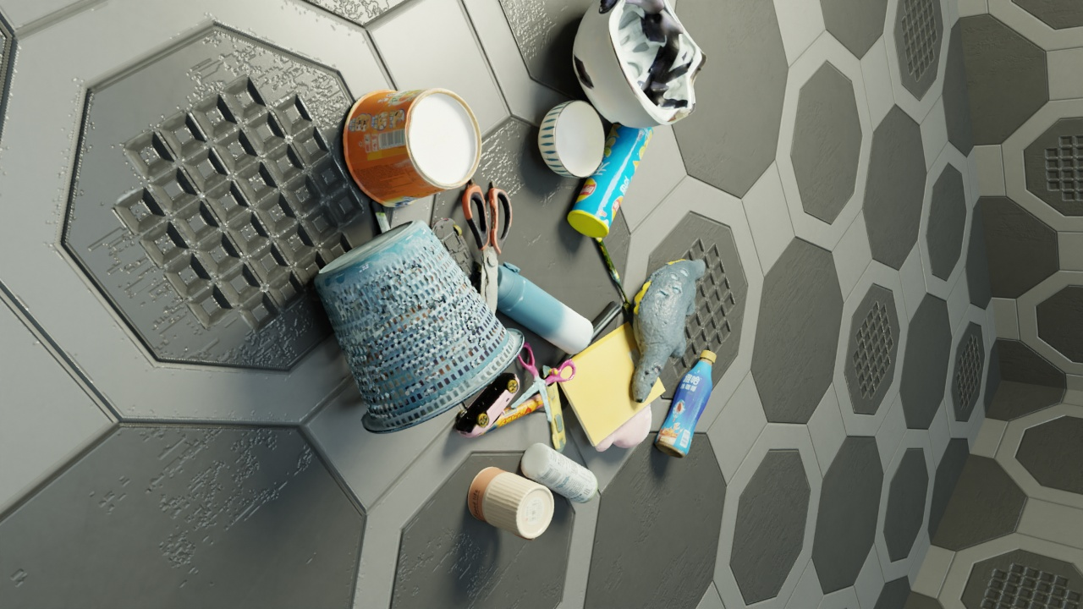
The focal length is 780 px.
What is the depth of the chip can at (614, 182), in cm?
128.0
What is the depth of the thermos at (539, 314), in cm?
119.0
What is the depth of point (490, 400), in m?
1.125
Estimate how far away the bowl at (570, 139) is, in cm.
119.9
